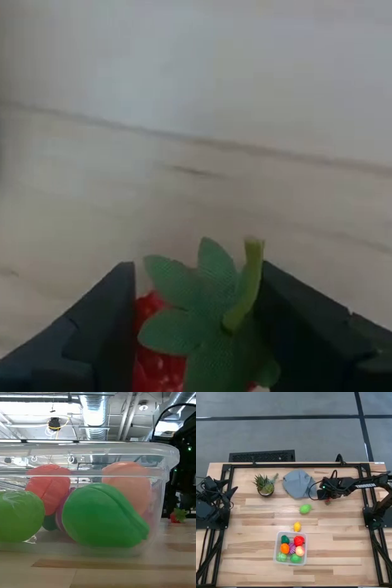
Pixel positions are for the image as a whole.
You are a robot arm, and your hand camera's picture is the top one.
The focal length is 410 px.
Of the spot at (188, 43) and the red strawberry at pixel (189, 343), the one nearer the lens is the red strawberry at pixel (189, 343).
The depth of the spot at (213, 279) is nine centimetres.
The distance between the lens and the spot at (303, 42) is eleven centimetres.
